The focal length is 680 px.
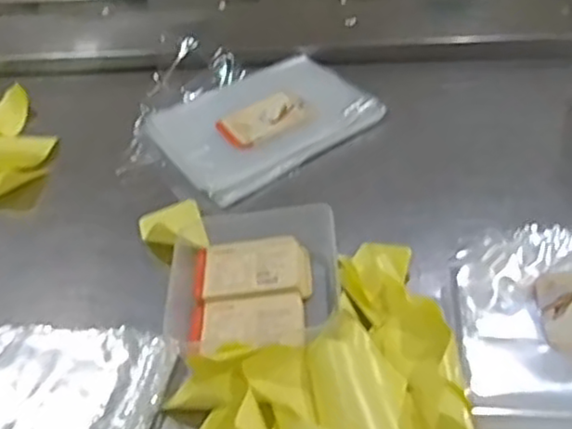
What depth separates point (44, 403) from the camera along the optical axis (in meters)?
0.747

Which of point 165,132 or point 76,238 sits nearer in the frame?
point 76,238

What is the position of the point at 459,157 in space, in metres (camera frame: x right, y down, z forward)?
(0.273, -0.090, 1.053)

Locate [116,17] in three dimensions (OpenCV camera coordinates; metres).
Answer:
(-0.385, -0.453, 1.574)

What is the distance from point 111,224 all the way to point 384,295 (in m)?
0.422

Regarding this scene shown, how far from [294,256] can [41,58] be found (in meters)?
0.841

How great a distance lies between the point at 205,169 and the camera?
41.27 inches

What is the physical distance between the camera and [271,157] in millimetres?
1045

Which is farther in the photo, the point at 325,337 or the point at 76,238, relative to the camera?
the point at 76,238

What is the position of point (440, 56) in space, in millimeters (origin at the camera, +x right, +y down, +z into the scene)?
(275, -281, 1181)

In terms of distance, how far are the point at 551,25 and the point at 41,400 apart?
1023 millimetres

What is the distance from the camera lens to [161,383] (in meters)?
0.767

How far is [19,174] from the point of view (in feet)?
3.683

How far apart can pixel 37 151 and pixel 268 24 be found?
0.512m

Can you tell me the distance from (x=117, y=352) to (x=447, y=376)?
36.6 cm

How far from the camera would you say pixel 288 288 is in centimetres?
82.9

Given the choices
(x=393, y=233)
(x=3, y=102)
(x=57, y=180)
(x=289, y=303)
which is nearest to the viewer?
(x=289, y=303)

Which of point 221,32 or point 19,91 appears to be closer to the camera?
point 19,91

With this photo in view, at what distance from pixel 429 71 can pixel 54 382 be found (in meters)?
0.759

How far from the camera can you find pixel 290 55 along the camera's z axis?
1.222 m

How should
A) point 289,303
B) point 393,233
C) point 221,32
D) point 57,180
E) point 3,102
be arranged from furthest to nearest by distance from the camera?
point 221,32 → point 3,102 → point 57,180 → point 393,233 → point 289,303

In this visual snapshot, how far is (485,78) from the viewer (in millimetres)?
1141

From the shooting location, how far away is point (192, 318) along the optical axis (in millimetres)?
825
